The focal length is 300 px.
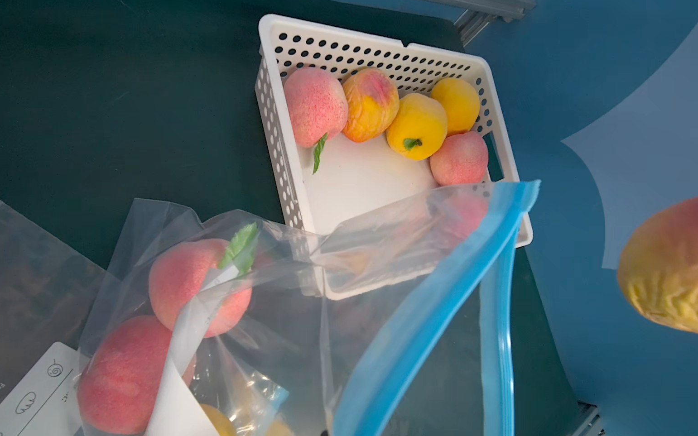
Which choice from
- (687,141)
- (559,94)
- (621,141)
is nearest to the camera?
(687,141)

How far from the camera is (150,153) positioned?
0.944 ft

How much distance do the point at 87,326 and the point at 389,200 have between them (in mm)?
341

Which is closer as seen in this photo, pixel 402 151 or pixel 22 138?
pixel 22 138

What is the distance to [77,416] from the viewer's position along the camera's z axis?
0.699ft

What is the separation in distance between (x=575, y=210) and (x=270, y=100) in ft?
1.617

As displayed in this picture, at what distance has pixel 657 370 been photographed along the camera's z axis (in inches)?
17.93

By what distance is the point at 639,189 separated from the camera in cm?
44.5

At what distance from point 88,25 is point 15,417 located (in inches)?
12.33

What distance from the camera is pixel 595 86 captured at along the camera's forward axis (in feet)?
1.543

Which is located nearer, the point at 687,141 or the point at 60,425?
the point at 60,425

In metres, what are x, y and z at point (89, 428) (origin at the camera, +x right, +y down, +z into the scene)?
(-0.189, 0.142, 0.197)

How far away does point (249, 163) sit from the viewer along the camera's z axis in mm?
333

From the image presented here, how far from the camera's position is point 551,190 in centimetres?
53.2

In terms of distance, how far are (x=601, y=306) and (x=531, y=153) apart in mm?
261

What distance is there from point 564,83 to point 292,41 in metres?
0.422

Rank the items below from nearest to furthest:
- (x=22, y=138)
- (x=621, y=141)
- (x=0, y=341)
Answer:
(x=0, y=341)
(x=22, y=138)
(x=621, y=141)

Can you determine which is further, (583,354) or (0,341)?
(583,354)

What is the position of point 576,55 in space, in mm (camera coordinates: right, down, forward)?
(326, -215, 483)

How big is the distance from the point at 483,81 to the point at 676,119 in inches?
9.05

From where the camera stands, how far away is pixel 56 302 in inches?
8.90

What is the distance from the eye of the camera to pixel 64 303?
228 mm

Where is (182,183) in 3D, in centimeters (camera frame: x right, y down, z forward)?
(-16.3, -3.0, 29.5)
